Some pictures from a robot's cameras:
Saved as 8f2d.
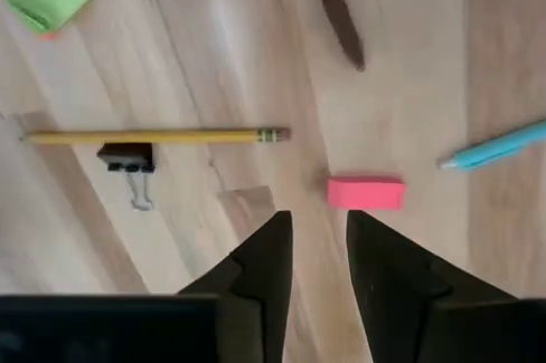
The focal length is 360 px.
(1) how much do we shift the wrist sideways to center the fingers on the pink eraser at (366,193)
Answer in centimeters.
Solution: 4.2 right
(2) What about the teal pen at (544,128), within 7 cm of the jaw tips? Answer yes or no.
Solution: No.
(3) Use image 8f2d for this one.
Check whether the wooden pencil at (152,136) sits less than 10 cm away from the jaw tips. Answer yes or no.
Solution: No.
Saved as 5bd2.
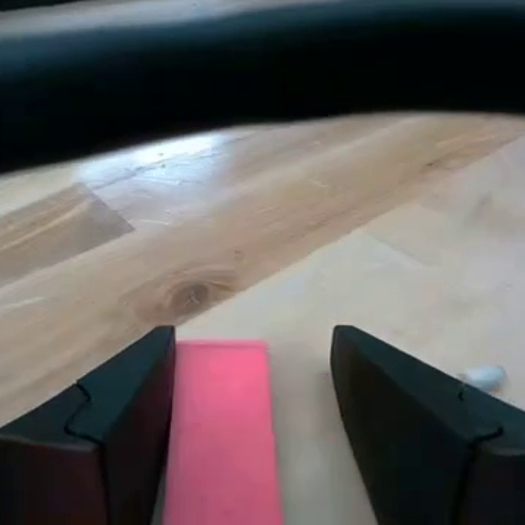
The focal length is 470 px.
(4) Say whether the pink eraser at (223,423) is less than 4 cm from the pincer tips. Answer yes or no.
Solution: Yes.
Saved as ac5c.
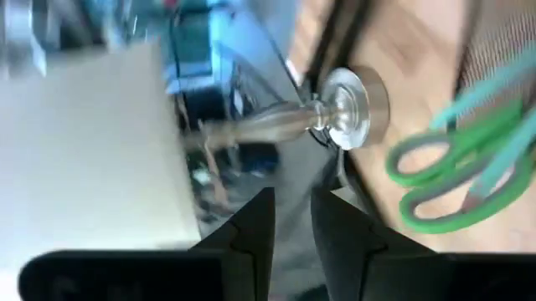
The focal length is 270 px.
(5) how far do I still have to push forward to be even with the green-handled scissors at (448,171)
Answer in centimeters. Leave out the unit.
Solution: 5.8
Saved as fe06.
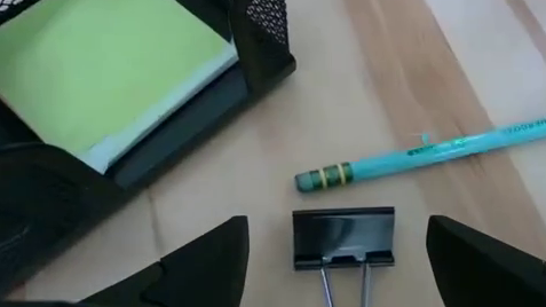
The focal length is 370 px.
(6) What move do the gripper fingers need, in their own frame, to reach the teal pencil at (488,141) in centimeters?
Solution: 5.7 right; 1.9 up; 3.6 forward
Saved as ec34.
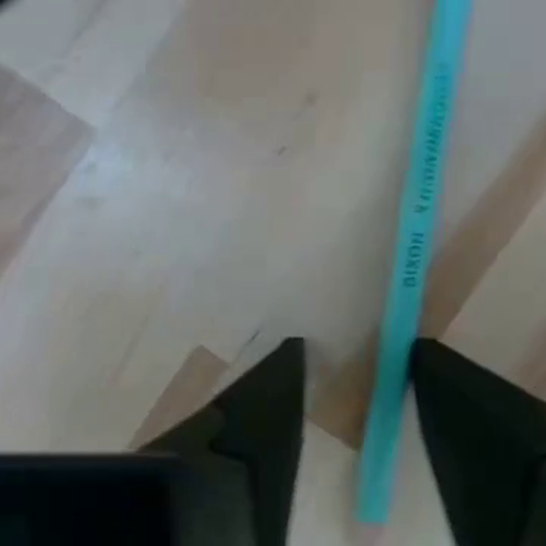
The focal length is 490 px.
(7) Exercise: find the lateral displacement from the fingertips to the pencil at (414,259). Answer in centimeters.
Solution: 0.8 right
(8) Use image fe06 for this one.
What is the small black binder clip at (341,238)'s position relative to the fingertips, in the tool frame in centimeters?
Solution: 0.1 right; 0.9 down; 1.3 forward
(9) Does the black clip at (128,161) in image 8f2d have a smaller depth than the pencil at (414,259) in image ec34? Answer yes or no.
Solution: No.
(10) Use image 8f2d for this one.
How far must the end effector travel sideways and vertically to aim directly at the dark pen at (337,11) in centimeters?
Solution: 1.6 right; 6.7 up
